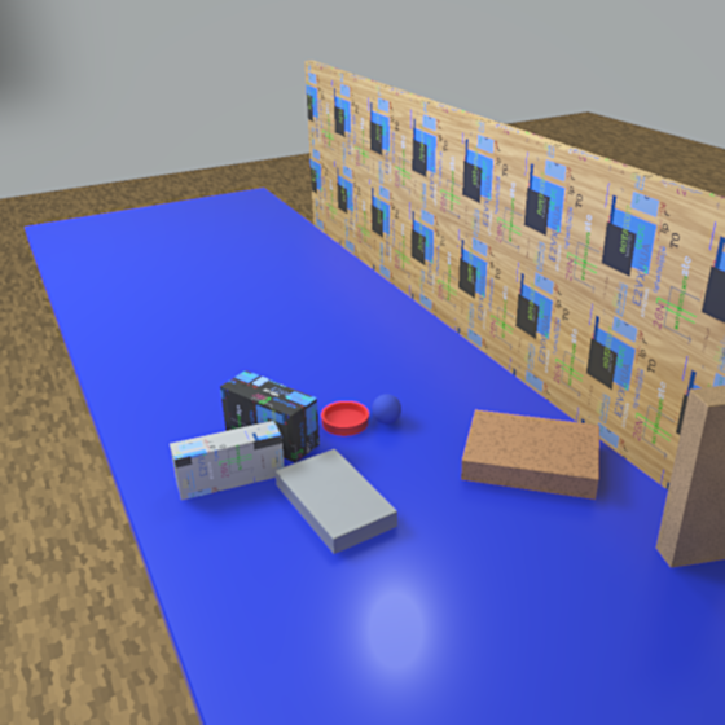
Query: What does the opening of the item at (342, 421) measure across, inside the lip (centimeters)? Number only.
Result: 5.7
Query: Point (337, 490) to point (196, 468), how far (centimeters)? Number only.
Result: 16.6
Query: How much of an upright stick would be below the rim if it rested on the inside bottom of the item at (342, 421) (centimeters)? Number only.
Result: 1.1
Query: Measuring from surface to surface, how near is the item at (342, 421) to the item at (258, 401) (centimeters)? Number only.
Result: 2.8
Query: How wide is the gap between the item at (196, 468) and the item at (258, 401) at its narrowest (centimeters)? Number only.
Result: 0.7
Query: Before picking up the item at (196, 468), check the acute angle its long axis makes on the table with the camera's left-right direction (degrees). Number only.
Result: 21
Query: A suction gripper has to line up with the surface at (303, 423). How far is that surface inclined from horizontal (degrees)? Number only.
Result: 90
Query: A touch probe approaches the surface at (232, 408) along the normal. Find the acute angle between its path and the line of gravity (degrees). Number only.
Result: 90
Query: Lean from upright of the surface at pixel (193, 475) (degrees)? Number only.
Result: 0
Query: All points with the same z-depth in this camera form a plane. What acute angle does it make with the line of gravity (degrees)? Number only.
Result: 30
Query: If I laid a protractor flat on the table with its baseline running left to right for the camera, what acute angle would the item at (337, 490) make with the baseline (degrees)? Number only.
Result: 59
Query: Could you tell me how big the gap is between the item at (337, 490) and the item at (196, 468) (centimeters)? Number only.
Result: 1.3
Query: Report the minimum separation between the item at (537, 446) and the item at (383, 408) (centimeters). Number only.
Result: 9.7
